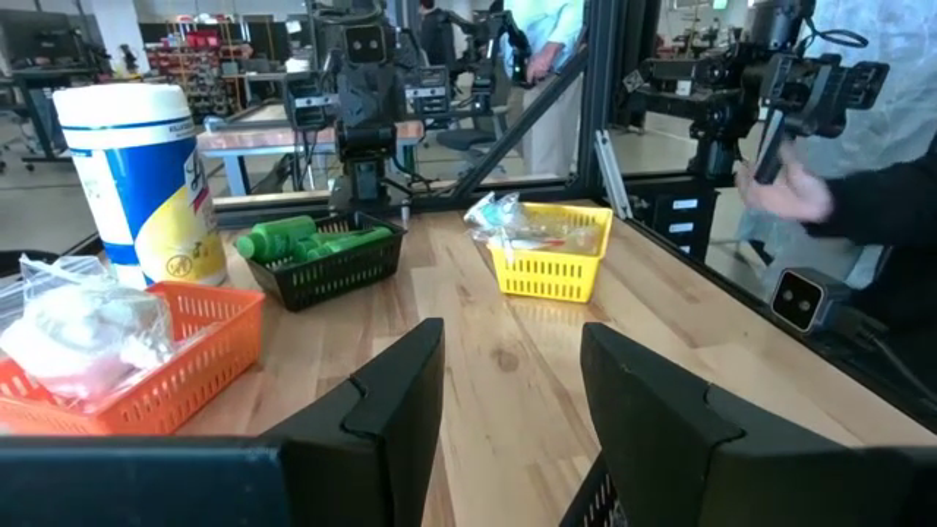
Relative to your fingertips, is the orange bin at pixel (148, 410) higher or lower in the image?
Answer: lower
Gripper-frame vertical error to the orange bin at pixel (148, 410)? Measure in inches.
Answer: down: 5.2 inches
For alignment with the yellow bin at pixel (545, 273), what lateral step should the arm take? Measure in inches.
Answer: right: 2.4 inches
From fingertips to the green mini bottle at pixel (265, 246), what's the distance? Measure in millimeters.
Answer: 420 millimeters
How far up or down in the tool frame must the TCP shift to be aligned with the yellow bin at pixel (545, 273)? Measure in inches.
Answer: down: 4.3 inches
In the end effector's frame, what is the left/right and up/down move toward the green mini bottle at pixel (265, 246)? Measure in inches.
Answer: left: 8.5 inches, down: 3.4 inches
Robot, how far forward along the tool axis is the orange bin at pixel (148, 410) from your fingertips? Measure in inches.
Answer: 6.0 inches
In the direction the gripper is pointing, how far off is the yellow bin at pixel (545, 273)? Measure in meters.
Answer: 0.338 meters
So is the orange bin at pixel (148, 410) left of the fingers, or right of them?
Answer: left
